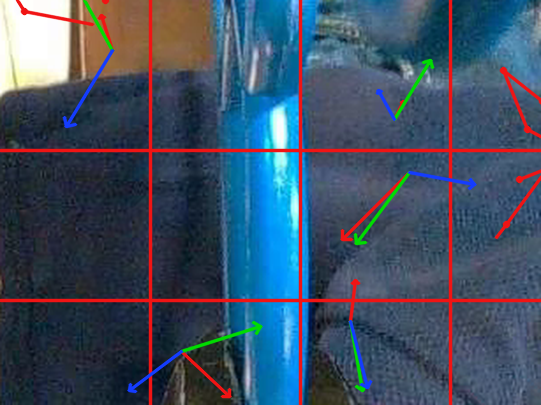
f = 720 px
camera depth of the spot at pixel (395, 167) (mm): 194
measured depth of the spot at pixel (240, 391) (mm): 79
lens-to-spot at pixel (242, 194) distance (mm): 77
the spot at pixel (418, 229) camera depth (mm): 155
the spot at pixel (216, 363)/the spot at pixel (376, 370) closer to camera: spot at pixel (216, 363)
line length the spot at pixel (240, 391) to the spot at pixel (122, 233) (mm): 146
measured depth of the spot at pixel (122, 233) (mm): 219
